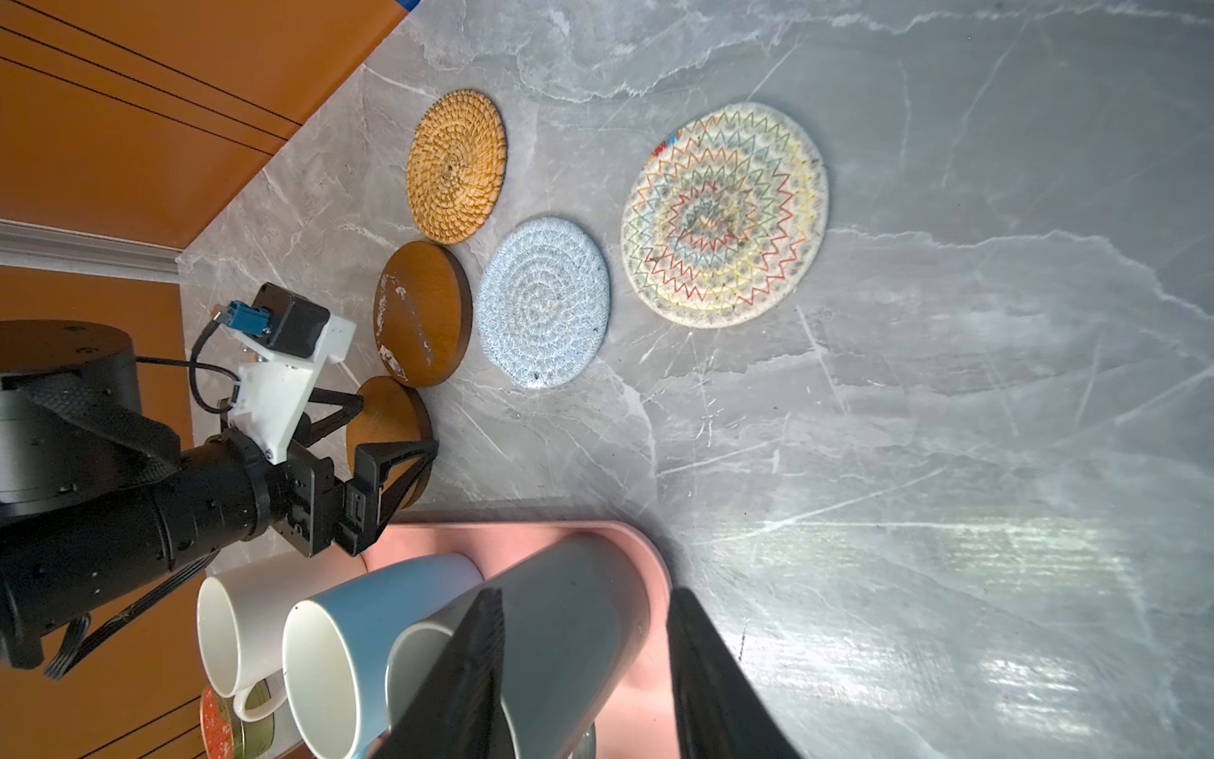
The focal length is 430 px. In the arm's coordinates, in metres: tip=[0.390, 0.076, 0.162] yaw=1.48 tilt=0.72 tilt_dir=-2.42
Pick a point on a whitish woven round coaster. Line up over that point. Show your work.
Whitish woven round coaster: pixel (723, 228)
Where the gripper would land: (742, 472)
Gap right in the image ~ -0.007 m
Gap up in the image ~ 0.118 m
Image right, in the arm's axes = (cos(yaw), sin(yaw)) = (cos(1.48), sin(1.48)) = (0.091, 0.996)
Image up, in the arm's axes = (-sin(yaw), cos(yaw)) = (-0.996, 0.091)
Move = gap right * image right + gap up * image up = -0.007 * (0.091, 0.996) + 0.118 * (-0.996, 0.091) = (-0.118, 0.004) m
New position = tip + move = (0.390, 0.076) + (-0.118, 0.004) = (0.272, 0.080) m
Length of the move = sqrt((-0.118)**2 + 0.004**2) = 0.118 m
Lined up before the move (within 0.02 m)? 0.118 >= 0.02, so no
